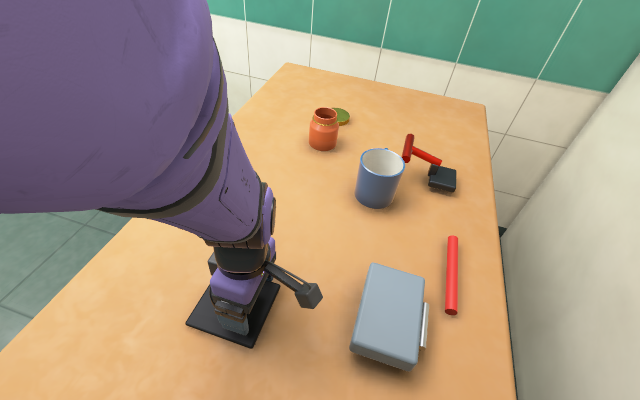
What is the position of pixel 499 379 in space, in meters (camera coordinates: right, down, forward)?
(0.258, 0.258, 0.477)

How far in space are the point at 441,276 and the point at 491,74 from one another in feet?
3.414

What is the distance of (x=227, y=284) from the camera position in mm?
409

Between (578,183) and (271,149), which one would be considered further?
(578,183)

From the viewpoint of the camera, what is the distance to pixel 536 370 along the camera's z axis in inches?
46.76

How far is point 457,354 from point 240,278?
1.130 feet

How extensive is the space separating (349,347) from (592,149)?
128.5 cm

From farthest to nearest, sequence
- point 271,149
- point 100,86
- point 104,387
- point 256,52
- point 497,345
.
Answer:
point 256,52, point 271,149, point 497,345, point 104,387, point 100,86

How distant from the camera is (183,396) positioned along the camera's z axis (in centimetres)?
43.0

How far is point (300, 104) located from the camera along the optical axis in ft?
3.211

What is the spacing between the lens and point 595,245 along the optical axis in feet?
3.497

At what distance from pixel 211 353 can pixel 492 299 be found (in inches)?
18.22

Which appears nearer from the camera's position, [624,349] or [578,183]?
[624,349]

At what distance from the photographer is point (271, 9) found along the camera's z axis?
137.2 centimetres

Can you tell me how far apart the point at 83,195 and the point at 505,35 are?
145.2 centimetres

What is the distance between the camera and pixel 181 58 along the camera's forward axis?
86 millimetres

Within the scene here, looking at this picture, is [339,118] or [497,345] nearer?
[497,345]

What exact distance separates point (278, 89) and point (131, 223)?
608mm

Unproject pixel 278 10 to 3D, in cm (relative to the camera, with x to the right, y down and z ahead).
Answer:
(-17.1, -78.0, 136.7)

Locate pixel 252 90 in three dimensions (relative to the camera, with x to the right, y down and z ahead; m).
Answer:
(-0.339, -0.550, 1.665)

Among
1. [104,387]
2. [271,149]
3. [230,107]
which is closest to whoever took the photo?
[104,387]

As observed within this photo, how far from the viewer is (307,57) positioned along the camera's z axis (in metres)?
1.467

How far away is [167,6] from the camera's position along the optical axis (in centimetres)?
8.2
